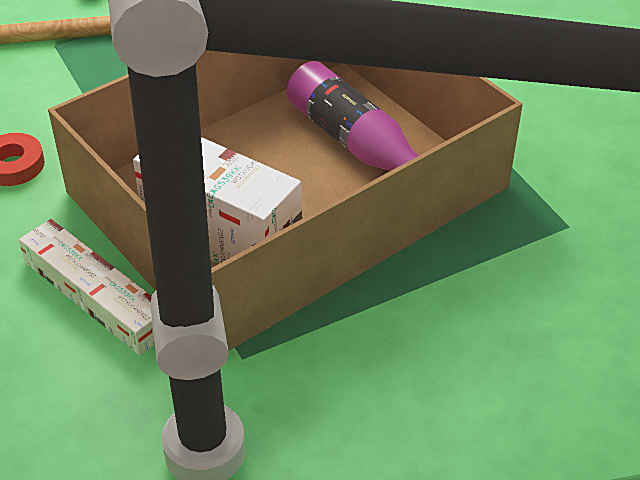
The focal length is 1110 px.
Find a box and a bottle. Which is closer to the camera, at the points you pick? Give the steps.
Box: at (91, 284), depth: about 110.1 cm
Bottle: at (348, 117), depth: about 125.1 cm
Depths: 110.1 < 125.1
Answer: box
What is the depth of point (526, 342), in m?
1.096
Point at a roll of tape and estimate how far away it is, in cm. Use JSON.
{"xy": [23, 164], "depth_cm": 125.2}
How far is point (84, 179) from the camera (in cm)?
116.8
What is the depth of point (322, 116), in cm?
127.7
